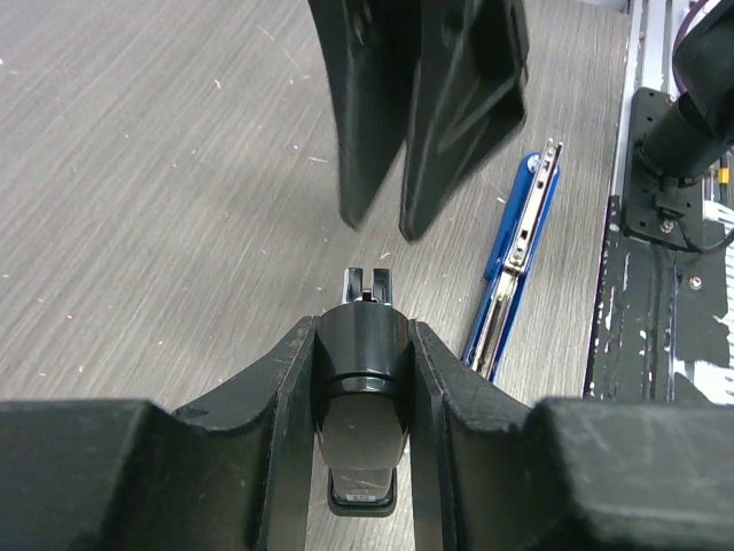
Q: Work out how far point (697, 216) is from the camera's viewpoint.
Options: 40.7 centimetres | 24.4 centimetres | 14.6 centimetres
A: 40.7 centimetres
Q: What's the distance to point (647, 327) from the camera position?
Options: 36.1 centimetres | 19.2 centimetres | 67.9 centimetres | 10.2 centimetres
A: 36.1 centimetres
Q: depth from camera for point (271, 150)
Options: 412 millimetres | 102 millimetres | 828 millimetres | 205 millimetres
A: 412 millimetres
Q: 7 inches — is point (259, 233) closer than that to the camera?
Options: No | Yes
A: No
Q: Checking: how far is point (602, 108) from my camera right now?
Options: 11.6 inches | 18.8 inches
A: 18.8 inches
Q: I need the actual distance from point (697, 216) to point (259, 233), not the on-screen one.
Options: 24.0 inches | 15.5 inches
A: 15.5 inches
